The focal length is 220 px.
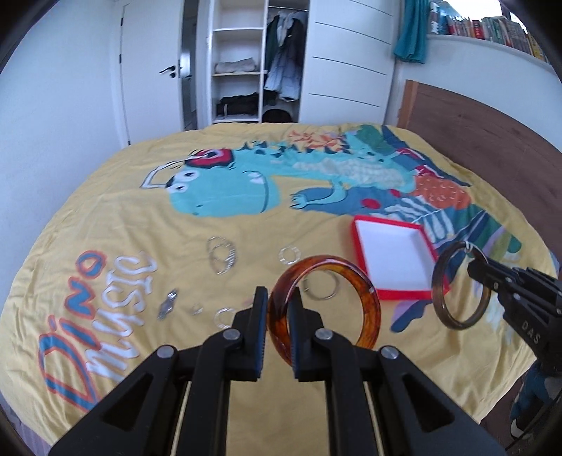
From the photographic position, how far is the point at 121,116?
1543mm

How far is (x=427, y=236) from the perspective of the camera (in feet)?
1.47

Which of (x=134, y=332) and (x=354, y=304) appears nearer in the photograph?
(x=134, y=332)

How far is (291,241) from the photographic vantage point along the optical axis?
46.5 centimetres

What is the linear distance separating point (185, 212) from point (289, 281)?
47.4cm

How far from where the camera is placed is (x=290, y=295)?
0.11 metres

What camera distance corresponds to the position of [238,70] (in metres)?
1.21

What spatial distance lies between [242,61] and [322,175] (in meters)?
1.38

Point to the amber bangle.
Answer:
(365, 297)

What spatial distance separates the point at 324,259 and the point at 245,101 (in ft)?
5.48

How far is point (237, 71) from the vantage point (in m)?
1.20

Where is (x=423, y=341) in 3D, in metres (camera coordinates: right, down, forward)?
(0.263, 0.190, 0.293)

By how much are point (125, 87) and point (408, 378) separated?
8.226ft

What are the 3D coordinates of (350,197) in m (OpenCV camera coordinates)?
(0.213, -0.117, 0.609)

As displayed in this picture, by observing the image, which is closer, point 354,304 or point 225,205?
point 354,304

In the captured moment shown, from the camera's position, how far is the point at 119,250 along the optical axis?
398 millimetres

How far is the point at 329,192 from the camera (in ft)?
2.03

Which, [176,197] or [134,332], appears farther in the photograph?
[176,197]
